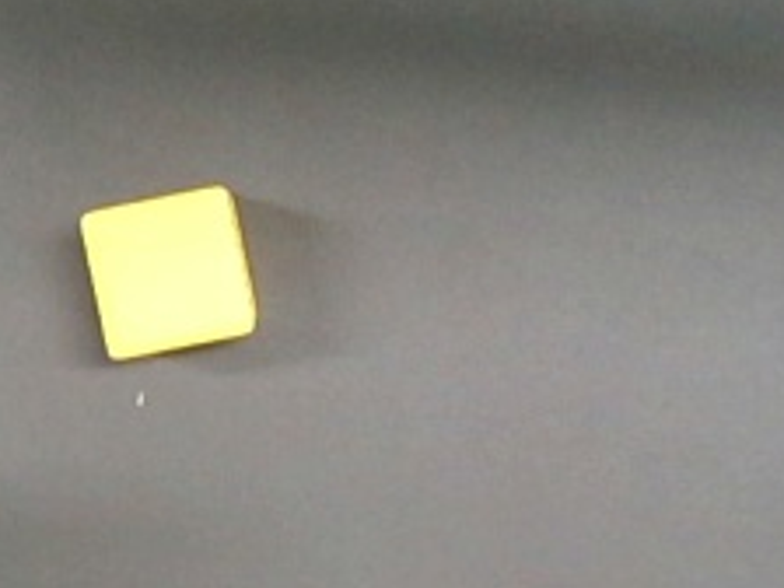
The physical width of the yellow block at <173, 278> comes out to 2.0 inches.
